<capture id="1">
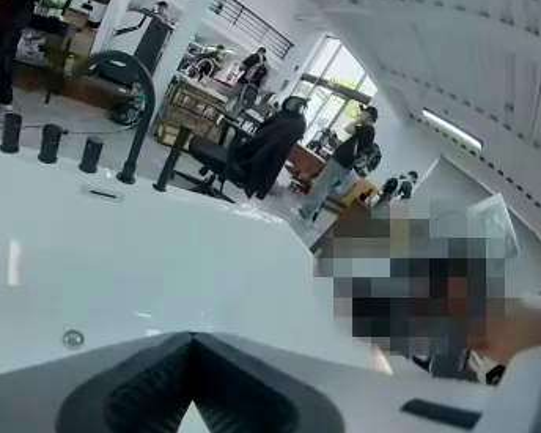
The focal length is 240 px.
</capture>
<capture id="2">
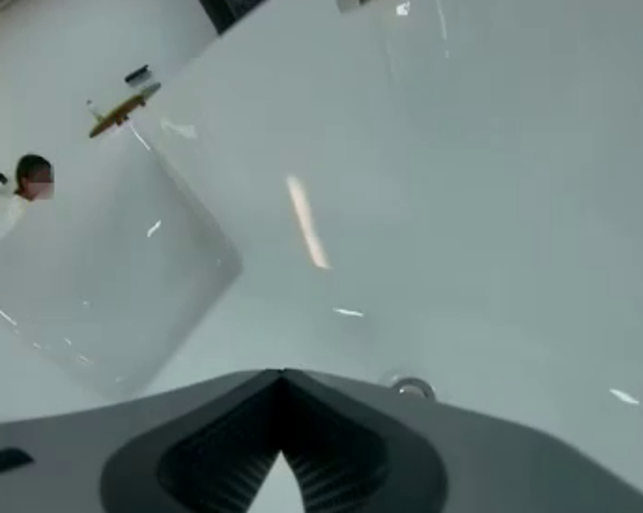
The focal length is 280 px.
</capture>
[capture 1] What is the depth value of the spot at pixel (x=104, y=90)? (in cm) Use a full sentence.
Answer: The range from the camera to the spot at pixel (x=104, y=90) is 186 cm.
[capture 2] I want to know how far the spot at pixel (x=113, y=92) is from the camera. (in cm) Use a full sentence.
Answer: The spot at pixel (x=113, y=92) lies at roughly 189 cm from the camera.
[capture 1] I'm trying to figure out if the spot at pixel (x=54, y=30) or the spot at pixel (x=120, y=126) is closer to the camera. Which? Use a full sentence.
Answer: Weighing the spot at pixel (x=54, y=30) against the spot at pixel (x=120, y=126) for camera distance, the nearer is the spot at pixel (x=54, y=30).
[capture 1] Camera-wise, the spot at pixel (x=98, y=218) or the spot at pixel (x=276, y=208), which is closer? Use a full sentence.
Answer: Measured from the camera, the closer of the spot at pixel (x=98, y=218) and the spot at pixel (x=276, y=208) is the spot at pixel (x=98, y=218).
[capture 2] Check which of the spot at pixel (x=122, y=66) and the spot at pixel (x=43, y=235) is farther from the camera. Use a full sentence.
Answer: For the spot at pixel (x=122, y=66) versus the spot at pixel (x=43, y=235), the deeper object is the spot at pixel (x=122, y=66).
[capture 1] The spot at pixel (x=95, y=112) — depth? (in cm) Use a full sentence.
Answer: The camera's distance to the spot at pixel (x=95, y=112) comes out to 179 cm.
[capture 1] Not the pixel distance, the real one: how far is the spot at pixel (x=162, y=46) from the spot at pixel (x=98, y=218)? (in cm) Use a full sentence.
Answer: The direct distance between the spot at pixel (x=162, y=46) and the spot at pixel (x=98, y=218) works out to 282 cm.
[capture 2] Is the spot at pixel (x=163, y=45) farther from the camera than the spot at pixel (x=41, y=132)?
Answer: Yep
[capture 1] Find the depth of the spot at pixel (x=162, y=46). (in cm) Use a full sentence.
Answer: The spot at pixel (x=162, y=46) is at a depth of 222 cm.
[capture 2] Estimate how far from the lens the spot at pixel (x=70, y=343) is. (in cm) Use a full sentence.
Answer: The camera sees the spot at pixel (x=70, y=343) at a depth of 48 cm.
